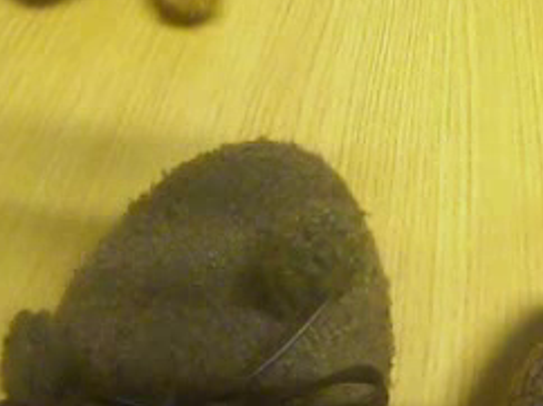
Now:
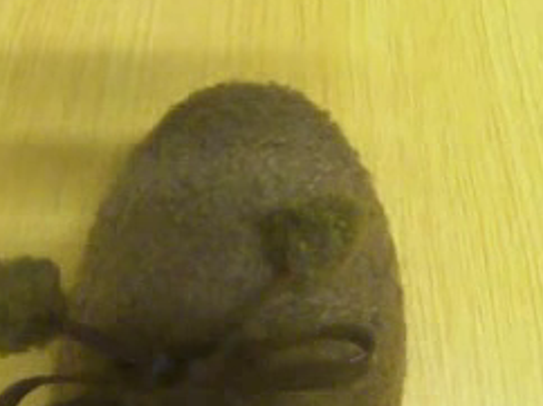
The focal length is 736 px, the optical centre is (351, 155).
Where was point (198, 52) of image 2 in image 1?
[517, 209]
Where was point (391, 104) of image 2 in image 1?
out of view
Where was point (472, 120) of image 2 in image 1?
out of view
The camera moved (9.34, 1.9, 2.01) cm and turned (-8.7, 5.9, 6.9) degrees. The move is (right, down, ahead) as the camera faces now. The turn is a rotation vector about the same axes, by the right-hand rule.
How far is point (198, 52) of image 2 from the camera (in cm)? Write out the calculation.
Same point in image 1: (517, 209)
Lens distortion: too large to triangulate
Depth ≈ 27.4 cm
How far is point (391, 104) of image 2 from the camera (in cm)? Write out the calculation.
Same point in image 1: out of view, so can't triangulate
Depth ≈ 27.6 cm
